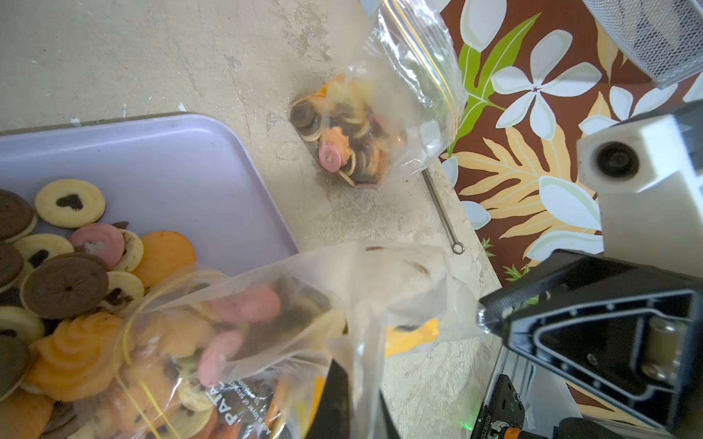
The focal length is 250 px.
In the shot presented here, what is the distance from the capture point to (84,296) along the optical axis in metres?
0.135

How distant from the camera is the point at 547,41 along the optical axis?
0.389 metres

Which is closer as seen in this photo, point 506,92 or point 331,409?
point 331,409

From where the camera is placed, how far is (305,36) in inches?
14.25

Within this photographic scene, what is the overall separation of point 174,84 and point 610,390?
0.362 m

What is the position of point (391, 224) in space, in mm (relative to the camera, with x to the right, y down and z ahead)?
(60, 10, 354)

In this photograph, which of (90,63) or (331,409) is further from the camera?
(90,63)

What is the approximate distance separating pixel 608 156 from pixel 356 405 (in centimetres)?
18.2

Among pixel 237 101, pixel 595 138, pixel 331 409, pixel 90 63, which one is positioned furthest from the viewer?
pixel 237 101

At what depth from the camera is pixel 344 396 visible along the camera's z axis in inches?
2.68

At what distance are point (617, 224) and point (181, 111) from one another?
0.337m

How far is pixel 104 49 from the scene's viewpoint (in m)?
0.203

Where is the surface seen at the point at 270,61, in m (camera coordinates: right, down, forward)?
(-0.099, -0.182, 0.307)

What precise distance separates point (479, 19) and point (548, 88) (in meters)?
0.165

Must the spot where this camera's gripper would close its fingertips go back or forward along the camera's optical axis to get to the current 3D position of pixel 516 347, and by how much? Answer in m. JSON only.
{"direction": "forward", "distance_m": 0.024}

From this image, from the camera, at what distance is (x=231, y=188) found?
9.02 inches

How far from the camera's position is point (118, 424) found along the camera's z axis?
12.6cm

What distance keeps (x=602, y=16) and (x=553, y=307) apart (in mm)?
400

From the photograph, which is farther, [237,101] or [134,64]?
[237,101]

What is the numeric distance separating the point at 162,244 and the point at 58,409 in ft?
0.297

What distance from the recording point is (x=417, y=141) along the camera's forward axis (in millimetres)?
270

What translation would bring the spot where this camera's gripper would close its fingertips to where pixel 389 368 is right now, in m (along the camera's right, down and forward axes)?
(0.045, 0.111, 0.184)

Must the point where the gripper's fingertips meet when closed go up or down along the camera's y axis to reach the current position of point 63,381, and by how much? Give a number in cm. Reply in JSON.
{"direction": "down", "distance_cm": 2.3}

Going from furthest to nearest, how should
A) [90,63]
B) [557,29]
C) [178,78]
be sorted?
[557,29]
[178,78]
[90,63]

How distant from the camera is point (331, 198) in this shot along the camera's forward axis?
30.3 centimetres

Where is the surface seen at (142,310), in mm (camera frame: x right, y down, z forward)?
(-125, 53, 149)

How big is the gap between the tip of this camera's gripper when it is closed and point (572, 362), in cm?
11.2
